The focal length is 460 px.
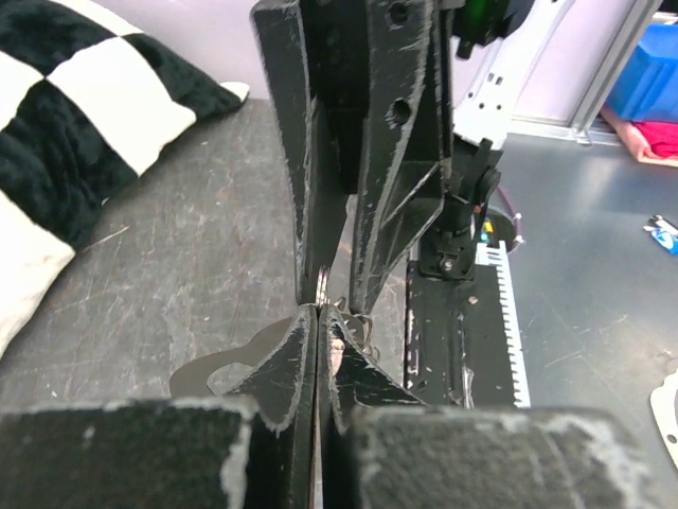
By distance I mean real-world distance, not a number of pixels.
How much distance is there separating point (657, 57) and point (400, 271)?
0.53 m

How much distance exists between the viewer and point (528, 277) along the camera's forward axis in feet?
1.94

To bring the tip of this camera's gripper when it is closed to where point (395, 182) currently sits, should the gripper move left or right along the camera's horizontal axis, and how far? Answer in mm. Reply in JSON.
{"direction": "right", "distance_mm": 31}

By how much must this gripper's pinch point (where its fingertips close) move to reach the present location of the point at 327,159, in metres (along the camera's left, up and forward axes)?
(-0.002, 0.060, 0.048)

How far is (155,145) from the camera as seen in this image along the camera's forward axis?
60.5 centimetres

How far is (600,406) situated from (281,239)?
409 mm

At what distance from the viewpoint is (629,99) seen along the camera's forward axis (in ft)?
2.52

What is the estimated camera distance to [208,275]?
0.55 m

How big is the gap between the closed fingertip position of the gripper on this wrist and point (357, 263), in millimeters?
33

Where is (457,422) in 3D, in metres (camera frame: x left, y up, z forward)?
(-0.009, -0.012, 0.033)

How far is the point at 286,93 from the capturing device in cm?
18.0

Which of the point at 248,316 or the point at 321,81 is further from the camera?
the point at 248,316

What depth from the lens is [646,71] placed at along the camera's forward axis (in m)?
0.72

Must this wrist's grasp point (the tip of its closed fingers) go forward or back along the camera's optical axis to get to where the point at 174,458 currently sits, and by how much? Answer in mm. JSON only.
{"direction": "back", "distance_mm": 118}

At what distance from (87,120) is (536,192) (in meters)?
0.62

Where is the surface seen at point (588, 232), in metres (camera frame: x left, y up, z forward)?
(-0.351, 0.031, 0.654)

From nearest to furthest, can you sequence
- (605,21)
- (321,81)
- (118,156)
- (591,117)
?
(321,81) → (118,156) → (605,21) → (591,117)

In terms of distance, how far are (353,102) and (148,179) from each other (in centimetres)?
53.9

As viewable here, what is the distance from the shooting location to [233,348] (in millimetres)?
491

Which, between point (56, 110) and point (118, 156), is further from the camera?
point (118, 156)

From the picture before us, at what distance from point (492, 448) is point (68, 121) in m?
0.59

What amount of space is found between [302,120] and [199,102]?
1.864 feet

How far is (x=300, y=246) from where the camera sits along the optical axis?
0.18 m

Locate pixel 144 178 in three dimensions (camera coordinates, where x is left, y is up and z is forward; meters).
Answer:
(0.284, 0.110, 0.656)

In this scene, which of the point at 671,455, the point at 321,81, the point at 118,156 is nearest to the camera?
the point at 321,81

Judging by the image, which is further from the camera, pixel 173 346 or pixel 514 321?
pixel 514 321

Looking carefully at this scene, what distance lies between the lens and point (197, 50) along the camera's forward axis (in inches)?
31.72
